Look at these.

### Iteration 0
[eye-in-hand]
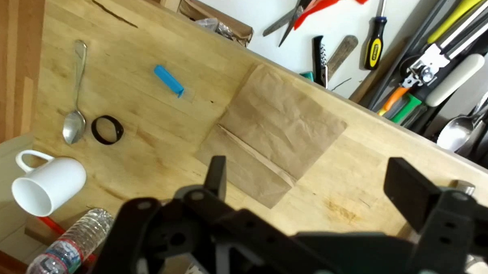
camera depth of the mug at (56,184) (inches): 21.1

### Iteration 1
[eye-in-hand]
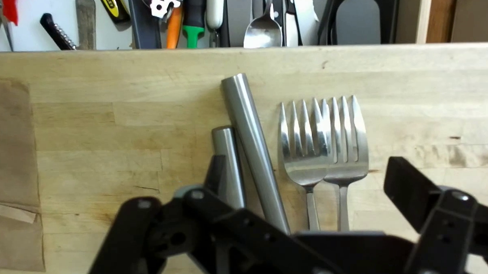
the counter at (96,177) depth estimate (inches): 11.7
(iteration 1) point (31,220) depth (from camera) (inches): 12.1

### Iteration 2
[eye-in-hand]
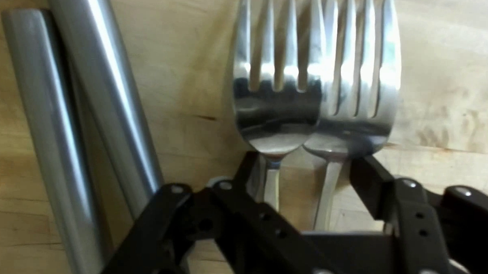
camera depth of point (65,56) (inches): 4.8
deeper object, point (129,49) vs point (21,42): point (129,49)
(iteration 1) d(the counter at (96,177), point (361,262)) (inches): 11.0
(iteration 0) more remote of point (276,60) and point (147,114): point (276,60)
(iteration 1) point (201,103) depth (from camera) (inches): 10.7
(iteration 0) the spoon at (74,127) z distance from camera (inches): 21.5
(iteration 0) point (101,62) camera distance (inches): 19.6
